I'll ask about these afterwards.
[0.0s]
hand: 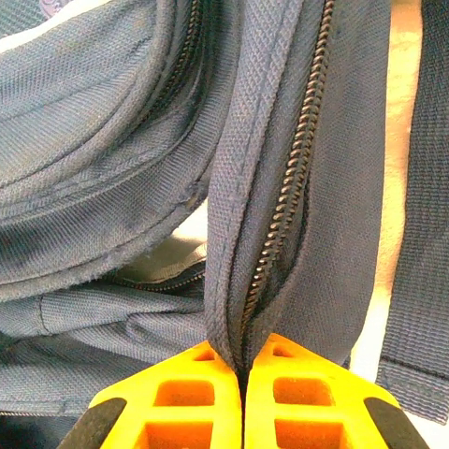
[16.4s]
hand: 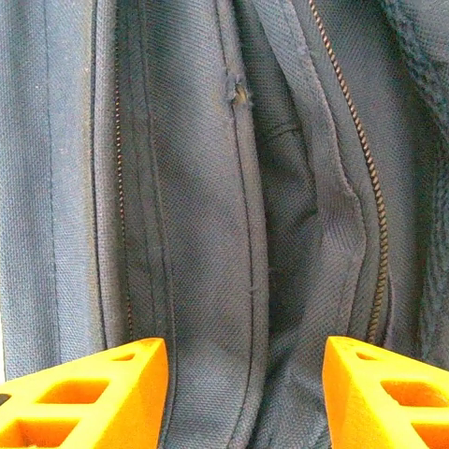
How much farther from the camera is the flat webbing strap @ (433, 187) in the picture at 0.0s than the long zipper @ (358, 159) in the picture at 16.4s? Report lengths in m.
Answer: 0.025
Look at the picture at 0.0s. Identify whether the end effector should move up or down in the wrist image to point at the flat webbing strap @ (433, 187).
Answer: up
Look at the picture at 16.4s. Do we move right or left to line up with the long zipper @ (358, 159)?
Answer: right
